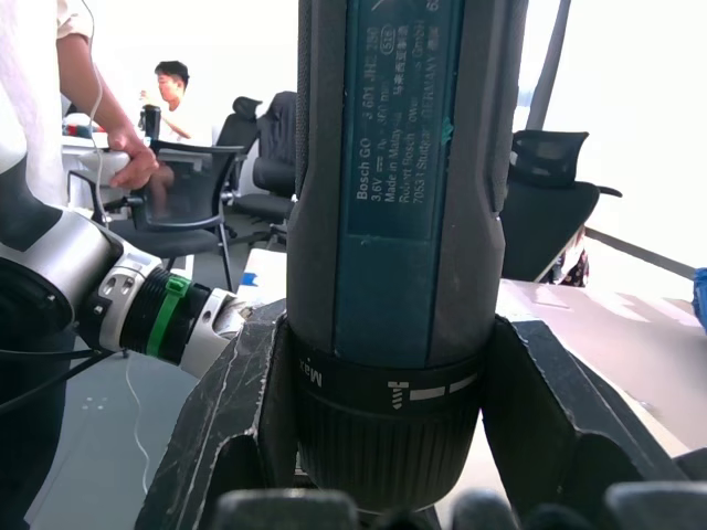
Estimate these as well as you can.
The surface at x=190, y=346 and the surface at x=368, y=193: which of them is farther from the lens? The surface at x=190, y=346
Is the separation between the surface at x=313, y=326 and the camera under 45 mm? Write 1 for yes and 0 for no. 0
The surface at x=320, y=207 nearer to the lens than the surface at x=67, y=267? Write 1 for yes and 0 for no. 1
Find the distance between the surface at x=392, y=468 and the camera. 80 mm
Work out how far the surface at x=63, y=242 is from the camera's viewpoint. 256 mm
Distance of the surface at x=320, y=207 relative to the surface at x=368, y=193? 8 mm
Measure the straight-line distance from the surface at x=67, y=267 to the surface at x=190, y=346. 85 mm
